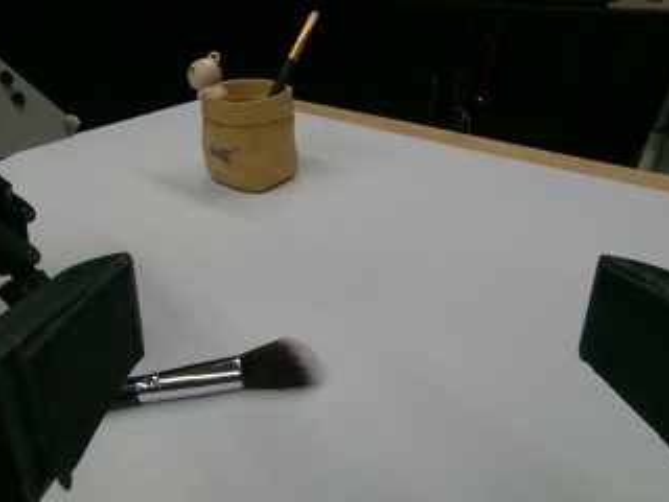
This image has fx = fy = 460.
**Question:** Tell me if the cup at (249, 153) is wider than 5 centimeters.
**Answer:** Yes.

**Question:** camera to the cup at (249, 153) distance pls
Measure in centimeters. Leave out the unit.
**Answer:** 36.6

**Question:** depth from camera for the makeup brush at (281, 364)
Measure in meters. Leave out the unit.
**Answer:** 0.205

